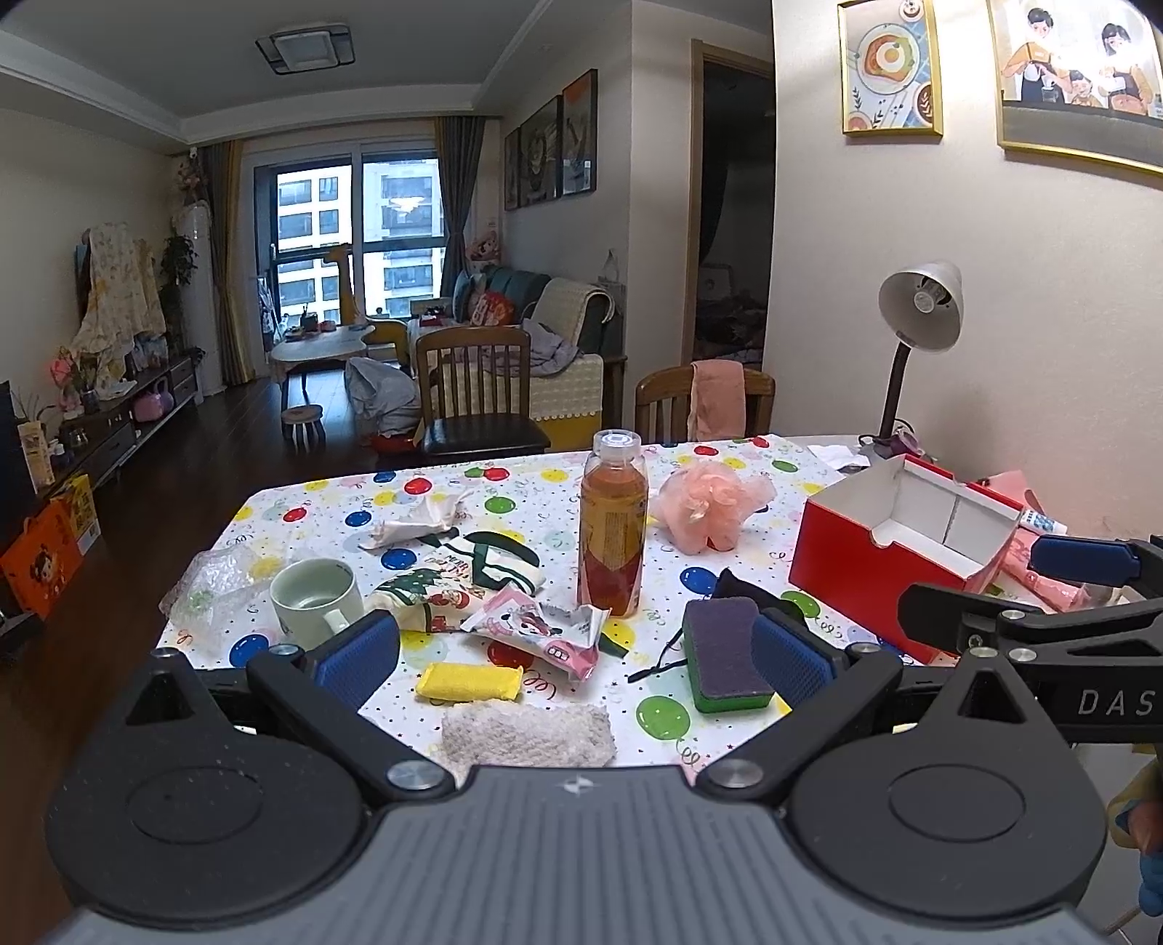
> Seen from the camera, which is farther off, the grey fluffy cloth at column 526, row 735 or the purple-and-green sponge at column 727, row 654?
the purple-and-green sponge
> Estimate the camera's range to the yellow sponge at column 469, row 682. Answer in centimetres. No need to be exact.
42 cm
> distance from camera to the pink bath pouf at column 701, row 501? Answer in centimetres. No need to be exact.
61 cm
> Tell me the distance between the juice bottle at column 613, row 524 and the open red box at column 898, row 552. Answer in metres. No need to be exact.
0.28 m
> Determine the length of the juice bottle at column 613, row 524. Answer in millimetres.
179 mm
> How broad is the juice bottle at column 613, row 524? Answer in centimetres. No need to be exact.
6 cm
